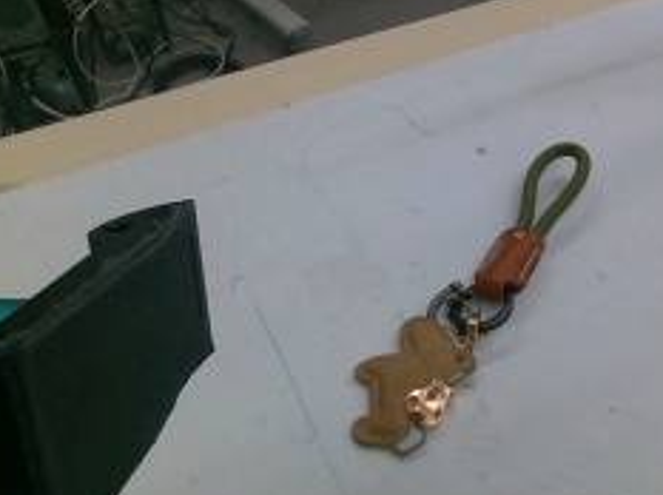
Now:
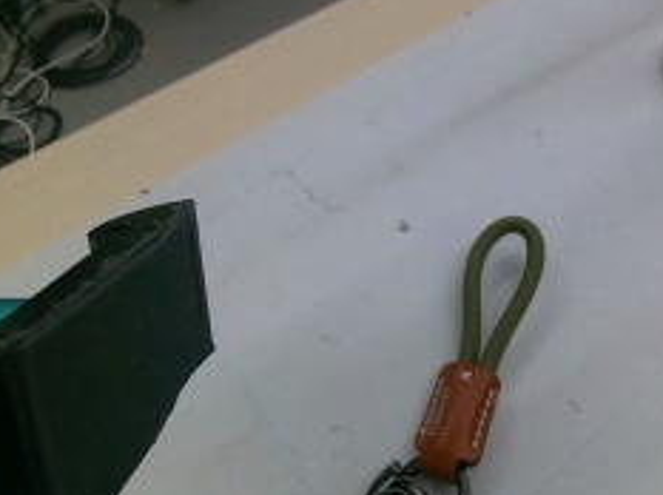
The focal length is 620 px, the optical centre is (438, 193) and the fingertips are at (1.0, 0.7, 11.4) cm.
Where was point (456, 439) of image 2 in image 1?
[507, 270]
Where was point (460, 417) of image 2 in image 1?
[512, 259]
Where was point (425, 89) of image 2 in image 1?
[508, 68]
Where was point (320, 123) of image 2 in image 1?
[423, 80]
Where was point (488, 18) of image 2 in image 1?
[563, 31]
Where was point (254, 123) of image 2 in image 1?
[371, 79]
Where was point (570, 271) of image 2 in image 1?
[608, 194]
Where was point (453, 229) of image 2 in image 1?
[521, 155]
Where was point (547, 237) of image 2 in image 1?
[594, 162]
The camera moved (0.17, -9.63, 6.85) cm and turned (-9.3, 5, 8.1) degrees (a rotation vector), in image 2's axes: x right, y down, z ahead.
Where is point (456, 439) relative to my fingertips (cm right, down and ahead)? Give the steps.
Same point in image 1: (507, 270)
Lens distortion: small
Without the rotation = (507, 270) rotated by (9.3, -5, -8.1) degrees = (455, 163)
Parallax in y = 163 − 439 = -276 px
Pixels from centre = 163 − 193 = -30 px
Depth = (focal length × move down − pixels from centre × move ahead) / parallax = (620 × (-9.63) − (-30) × 6.85) / (-276) = (-5970.6 − (-205.5)) / (-276) = -5765.1 / (-276) = 20.9 cm
Right of the camera = (x − centre x) × depth / focal length = (456 − 438) × 20.9 / 620 = 0.6 cm
Down from the camera = (y − centre y) × depth / focal length = (439 − 193) × 20.9 / 620 = 8.3 cm
Offset = (right, down, depth) − fingertips = (0.6, 8.3, 20.9) − (1.0, 0.7, 11.4) = (-0.4, 7.6, 9.5) cm
Between the fingers? no
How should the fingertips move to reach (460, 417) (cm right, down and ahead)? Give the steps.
Same point in image 1: (512, 259)
Lens distortion: small
Without the rotation = (512, 259) rotated by (9.3, -5, -8.1) degrees = (459, 151)
Parallax in y = 151 − 417 = -266 px
Pixels from centre = 151 − 193 = -42 px
Depth = (focal length × move down − pixels from centre × move ahead) / parallax = (620 × (-9.63) − (-42) × 6.85) / (-266) = (-5970.6 − (-287.7)) / (-266) = -5682.9 / (-266) = 21.4 cm
Right of the camera = (x − centre x) × depth / focal length = (460 − 438) × 21.4 / 620 = 0.8 cm
Down from the camera = (y − centre y) × depth / focal length = (417 − 193) × 21.4 / 620 = 7.7 cm
Offset = (right, down, depth) − fingertips = (0.8, 7.7, 21.4) − (1.0, 0.7, 11.4) = (-0.2, 7.0, 10.0) cm
Between the fingers? no
